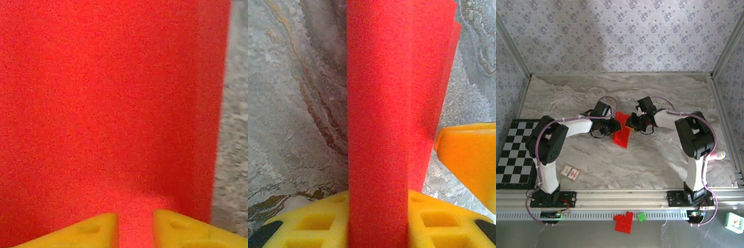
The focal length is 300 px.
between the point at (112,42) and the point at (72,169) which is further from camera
point at (72,169)
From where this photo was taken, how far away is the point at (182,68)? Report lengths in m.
0.082
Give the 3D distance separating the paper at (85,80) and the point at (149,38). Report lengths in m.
0.027
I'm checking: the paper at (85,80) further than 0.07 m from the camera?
Yes
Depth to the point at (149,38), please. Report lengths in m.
0.085
